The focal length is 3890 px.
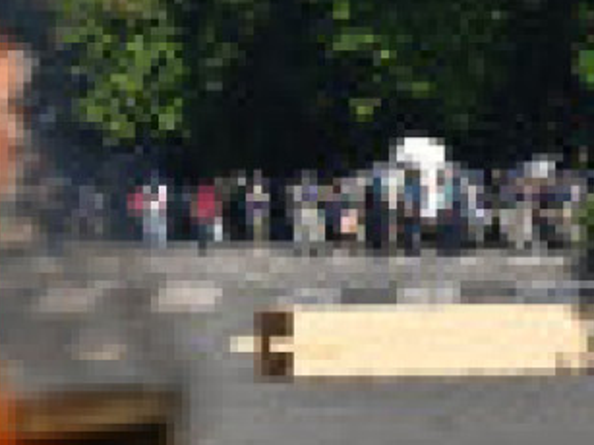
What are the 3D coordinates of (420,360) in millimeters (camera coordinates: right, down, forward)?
(1064, 1189, 33475)

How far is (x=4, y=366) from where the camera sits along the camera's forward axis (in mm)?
6088

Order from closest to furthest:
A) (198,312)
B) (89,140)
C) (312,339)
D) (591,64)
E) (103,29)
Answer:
(89,140) → (103,29) → (312,339) → (198,312) → (591,64)

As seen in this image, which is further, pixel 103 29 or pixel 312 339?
pixel 312 339

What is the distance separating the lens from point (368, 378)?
32.9 metres

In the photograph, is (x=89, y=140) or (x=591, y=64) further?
(x=591, y=64)

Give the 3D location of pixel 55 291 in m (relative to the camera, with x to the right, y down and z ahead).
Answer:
(-0.39, 0.11, 6.27)

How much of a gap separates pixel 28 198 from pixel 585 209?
60.2 metres

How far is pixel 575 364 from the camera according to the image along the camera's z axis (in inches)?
1330

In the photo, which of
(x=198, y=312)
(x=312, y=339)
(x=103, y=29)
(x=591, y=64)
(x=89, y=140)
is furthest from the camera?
(x=591, y=64)

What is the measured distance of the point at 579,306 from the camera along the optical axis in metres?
34.2

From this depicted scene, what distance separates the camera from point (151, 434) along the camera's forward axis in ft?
18.5

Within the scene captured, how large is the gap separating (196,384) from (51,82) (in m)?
2.16

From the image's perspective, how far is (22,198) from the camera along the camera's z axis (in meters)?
6.41

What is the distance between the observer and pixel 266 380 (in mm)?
32447

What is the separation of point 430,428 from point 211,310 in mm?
23102

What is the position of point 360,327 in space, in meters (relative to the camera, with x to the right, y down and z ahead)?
(0.54, 0.89, 32.76)

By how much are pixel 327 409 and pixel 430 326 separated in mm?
5813

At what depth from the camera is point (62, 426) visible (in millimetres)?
5546

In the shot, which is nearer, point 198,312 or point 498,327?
point 498,327

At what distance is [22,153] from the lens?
652 centimetres

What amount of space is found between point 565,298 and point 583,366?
14477mm

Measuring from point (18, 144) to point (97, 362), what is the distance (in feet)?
2.11
